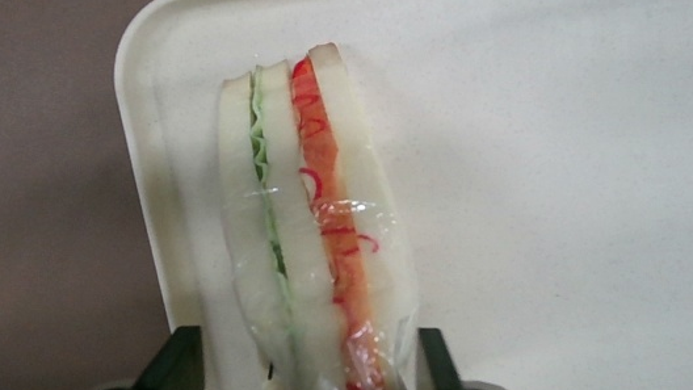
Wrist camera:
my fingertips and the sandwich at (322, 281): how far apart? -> Around 0.030m
